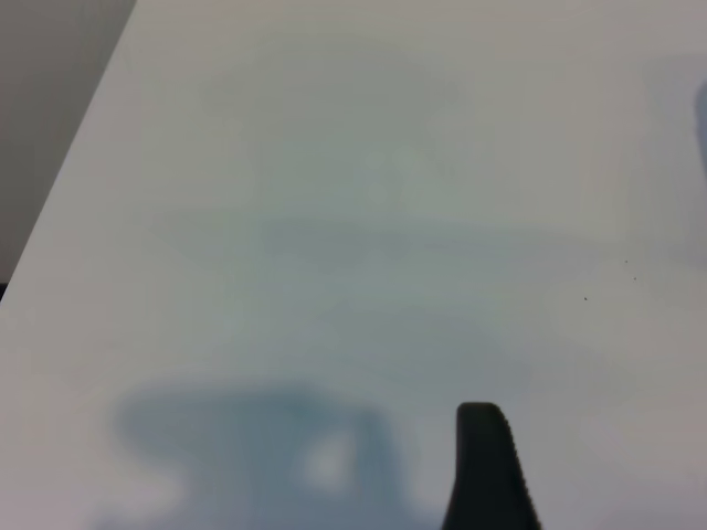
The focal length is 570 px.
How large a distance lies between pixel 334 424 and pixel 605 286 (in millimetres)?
132

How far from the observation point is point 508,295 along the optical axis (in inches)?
9.82

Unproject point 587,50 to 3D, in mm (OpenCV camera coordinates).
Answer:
(130, -115, 330)

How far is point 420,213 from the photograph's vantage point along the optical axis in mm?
272

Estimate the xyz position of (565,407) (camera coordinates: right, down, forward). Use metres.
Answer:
(0.080, 0.061, 0.224)

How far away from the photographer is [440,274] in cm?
25.5

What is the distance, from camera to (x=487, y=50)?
0.330 metres

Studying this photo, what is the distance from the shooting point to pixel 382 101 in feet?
1.020

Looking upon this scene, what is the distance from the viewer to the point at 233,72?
0.324 meters

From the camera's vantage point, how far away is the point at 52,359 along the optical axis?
237 millimetres

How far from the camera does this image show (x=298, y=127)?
0.990 ft

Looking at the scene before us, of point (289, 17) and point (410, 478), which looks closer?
point (410, 478)

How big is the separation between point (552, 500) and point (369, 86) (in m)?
0.221

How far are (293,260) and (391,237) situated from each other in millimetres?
47

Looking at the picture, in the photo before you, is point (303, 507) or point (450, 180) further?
point (450, 180)

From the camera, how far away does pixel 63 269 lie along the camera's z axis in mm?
259

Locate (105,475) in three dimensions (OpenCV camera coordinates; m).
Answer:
(-0.093, 0.082, 0.211)

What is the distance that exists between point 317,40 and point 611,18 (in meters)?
0.175

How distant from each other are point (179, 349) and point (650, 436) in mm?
188

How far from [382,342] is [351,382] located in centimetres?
2.1
